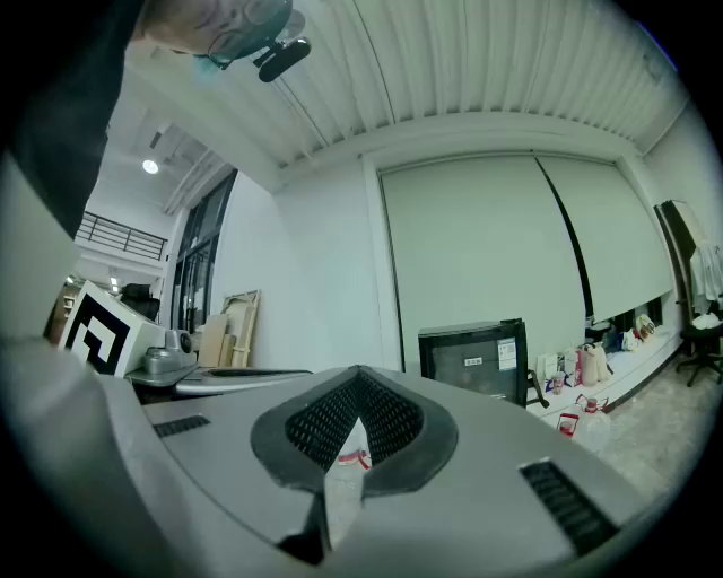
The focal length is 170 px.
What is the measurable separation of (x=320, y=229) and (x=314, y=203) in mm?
324

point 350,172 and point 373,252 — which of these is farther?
point 350,172

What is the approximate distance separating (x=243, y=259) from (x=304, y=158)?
1354 mm

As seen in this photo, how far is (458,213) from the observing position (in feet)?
4.319

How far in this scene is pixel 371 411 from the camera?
88 millimetres

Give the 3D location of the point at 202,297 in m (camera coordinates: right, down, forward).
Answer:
(-2.647, 0.203, 2.230)

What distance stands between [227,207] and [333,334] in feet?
8.445

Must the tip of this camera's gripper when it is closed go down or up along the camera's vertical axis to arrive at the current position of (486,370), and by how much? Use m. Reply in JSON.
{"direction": "down", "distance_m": 0.258}

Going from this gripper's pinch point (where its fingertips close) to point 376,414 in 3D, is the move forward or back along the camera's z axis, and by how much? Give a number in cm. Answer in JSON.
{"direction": "back", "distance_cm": 2.4}

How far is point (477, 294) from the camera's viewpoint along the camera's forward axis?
1.173 m

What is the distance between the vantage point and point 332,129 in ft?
4.465

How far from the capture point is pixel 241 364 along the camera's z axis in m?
1.319

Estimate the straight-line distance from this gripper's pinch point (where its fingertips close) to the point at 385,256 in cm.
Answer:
123.2

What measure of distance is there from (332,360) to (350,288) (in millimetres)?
590

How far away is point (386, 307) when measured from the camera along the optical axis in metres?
1.228

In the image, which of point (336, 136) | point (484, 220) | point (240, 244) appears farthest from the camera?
point (240, 244)

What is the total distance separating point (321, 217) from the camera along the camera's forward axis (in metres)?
1.521

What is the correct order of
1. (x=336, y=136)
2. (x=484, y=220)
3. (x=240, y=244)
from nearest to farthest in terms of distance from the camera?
(x=484, y=220) < (x=336, y=136) < (x=240, y=244)

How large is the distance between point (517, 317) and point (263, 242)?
2483 mm

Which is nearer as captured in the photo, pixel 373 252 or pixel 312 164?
pixel 373 252

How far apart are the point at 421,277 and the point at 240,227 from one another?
7.376ft

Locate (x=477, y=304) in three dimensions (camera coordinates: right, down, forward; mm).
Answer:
(880, 145, 1160)

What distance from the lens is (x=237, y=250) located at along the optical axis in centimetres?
182.2

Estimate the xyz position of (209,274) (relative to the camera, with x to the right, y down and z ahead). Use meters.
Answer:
(-2.584, -0.176, 2.328)

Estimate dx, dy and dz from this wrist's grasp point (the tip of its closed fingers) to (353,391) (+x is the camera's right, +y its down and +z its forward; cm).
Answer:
(0.1, 1.3, -1.0)

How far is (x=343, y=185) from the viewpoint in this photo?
151.3 cm

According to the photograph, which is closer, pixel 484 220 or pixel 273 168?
pixel 484 220
